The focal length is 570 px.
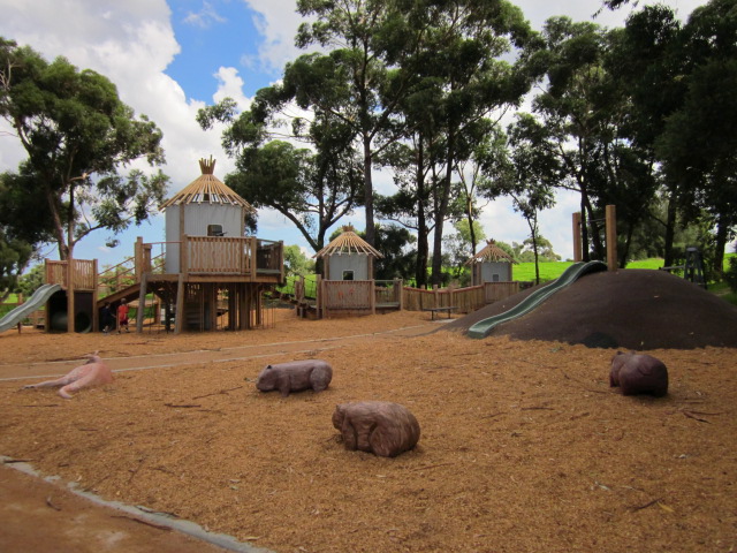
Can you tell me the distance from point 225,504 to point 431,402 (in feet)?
11.4

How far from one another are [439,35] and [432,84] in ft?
14.5

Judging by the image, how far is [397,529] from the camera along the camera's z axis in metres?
4.12

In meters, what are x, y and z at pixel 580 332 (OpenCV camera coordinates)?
(4.05, 1.06, 10.78)

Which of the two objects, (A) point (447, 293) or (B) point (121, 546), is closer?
(B) point (121, 546)

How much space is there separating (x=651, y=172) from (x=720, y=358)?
81.9 ft

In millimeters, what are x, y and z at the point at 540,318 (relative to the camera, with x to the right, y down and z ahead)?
(3660, 894, 12023)

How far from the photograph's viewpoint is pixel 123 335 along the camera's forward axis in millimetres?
18578

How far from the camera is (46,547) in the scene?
3.99m

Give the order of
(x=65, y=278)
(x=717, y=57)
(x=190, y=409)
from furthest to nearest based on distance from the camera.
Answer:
(x=65, y=278)
(x=717, y=57)
(x=190, y=409)

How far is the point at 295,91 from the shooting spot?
35.1 m

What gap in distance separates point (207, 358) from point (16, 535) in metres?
8.48

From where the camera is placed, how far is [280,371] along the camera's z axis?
818 centimetres

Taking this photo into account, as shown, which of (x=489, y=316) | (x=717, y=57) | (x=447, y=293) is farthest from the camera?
(x=447, y=293)

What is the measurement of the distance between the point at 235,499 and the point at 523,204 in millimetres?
36943

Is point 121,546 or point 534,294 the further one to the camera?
point 534,294

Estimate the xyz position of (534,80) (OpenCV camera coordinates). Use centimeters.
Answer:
(934, -1102, 3173)

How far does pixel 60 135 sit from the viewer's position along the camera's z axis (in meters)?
31.4

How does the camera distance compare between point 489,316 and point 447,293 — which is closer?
point 489,316

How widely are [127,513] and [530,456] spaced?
3615 millimetres

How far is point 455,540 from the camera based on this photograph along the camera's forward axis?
393 cm

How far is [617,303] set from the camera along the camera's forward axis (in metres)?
11.6

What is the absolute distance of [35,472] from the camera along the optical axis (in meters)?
5.61
